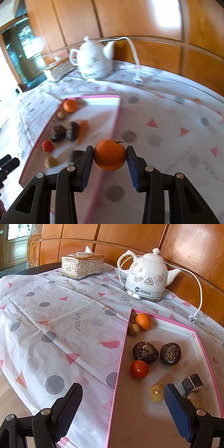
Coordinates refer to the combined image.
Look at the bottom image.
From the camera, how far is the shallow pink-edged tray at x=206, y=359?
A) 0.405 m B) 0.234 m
B) 0.234 m
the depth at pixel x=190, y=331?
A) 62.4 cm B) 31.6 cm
B) 31.6 cm
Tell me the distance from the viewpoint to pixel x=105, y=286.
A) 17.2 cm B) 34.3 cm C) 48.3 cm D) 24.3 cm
C) 48.3 cm
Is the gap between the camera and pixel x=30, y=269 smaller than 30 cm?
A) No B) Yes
A) No
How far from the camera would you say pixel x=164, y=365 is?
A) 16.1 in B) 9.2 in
B) 9.2 in
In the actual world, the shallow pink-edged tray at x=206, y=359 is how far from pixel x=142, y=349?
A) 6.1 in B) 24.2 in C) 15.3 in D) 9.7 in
A) 6.1 in
